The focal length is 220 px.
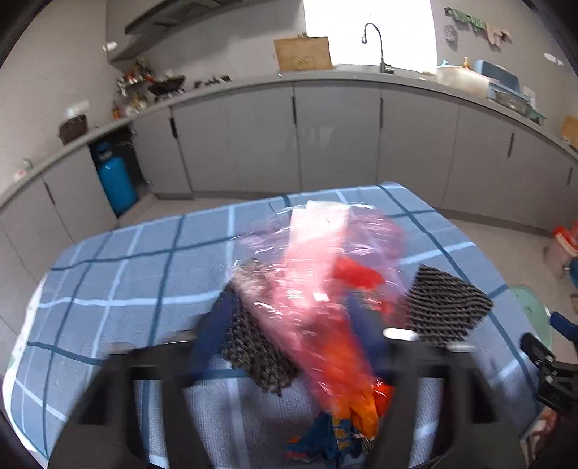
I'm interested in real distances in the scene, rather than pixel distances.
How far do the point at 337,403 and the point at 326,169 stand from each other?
1172mm

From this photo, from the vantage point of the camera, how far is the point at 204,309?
9.83 inches

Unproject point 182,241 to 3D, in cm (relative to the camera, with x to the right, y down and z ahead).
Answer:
(-17.9, 0.8, 36.0)

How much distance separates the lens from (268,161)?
1.231 m

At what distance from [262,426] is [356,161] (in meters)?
1.171

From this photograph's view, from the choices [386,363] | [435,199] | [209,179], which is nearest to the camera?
[386,363]

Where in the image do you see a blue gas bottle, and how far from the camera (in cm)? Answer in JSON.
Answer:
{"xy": [113, 177], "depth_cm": 129.4}

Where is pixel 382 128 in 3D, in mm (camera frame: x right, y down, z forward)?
(473, -532, 936)

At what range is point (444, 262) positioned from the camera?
26.6cm

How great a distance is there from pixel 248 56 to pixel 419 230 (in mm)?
1740

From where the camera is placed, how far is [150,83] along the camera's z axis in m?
1.126

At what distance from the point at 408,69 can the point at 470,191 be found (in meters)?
0.936

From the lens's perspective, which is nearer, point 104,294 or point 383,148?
point 104,294

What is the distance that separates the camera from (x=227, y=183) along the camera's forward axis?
1.411 metres

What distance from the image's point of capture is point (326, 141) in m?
1.068

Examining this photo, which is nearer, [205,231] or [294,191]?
[205,231]

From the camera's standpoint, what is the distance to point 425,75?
1016 millimetres

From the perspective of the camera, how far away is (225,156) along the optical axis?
4.211 feet
